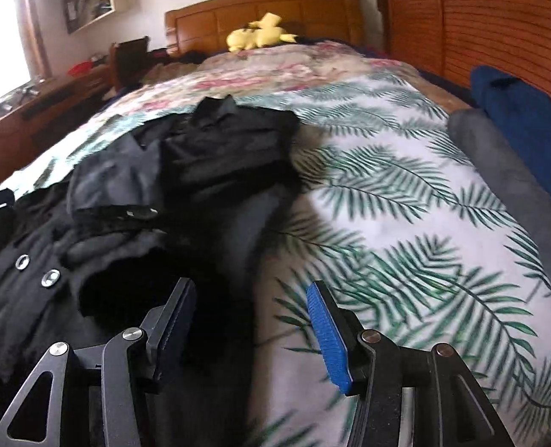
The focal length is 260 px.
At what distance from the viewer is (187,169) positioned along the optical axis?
324 millimetres

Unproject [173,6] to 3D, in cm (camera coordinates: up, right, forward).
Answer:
(174.8, -76.1, 142.8)

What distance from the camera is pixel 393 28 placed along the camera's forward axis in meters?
1.121

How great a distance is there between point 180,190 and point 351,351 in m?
0.270

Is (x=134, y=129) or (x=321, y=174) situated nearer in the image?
(x=321, y=174)

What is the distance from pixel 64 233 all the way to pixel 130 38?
2304 mm

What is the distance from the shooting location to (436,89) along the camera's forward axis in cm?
47.7

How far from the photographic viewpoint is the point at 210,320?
163 millimetres

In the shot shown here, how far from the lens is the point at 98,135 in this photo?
636 mm

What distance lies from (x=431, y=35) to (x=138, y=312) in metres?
1.266

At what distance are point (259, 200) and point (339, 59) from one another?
1202mm

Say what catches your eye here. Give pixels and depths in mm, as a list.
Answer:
- yellow plush toy [258, 37]: 1399 mm
- leaf-print bedspread [407, 233]: 222 mm
- black shirt [224, 148]: 406 mm

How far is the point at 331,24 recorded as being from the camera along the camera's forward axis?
1.431 meters

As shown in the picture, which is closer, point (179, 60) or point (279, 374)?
point (279, 374)

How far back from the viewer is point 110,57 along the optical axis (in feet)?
3.391

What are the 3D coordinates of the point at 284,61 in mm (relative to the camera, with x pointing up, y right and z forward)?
(888, 69, 1235)

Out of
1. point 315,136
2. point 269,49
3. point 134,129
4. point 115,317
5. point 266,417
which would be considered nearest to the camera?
point 266,417

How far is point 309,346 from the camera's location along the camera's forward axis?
155mm
